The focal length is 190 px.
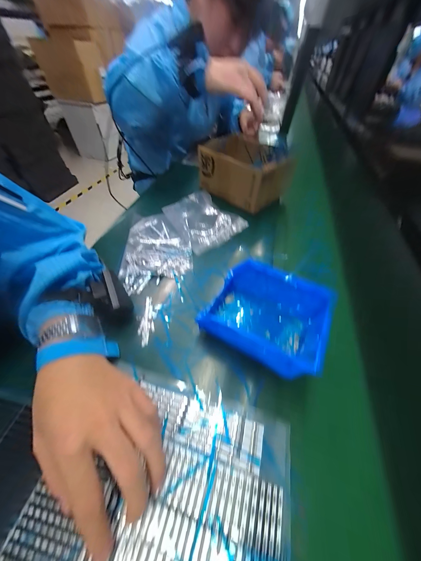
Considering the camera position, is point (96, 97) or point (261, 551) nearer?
point (261, 551)

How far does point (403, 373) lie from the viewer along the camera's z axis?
41.6 cm

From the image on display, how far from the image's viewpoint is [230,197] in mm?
489

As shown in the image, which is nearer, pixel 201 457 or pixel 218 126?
pixel 201 457

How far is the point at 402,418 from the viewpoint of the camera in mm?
400

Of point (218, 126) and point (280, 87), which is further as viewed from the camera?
point (280, 87)

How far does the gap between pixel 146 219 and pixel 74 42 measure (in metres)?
2.485

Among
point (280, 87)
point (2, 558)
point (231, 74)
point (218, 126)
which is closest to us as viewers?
point (2, 558)

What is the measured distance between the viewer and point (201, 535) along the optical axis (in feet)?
0.509

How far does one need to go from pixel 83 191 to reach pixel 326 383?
8.348 ft

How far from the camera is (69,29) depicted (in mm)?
1604

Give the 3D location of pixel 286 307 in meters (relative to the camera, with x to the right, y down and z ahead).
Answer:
(0.104, 0.037, 0.260)

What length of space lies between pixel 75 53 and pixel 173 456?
2.957 meters

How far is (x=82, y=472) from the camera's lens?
146 mm

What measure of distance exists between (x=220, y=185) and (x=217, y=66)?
0.721 feet

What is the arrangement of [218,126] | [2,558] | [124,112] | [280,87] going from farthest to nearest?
[280,87], [218,126], [124,112], [2,558]

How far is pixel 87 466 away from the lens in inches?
5.84

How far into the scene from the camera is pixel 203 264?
35.5 cm

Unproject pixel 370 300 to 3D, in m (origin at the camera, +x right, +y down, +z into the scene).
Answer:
(0.380, 0.049, 0.446)

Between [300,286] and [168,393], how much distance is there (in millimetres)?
209

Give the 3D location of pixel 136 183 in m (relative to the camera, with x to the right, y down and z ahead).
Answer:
(-0.326, -0.426, 0.826)

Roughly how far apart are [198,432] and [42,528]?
0.467 feet

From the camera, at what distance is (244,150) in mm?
531
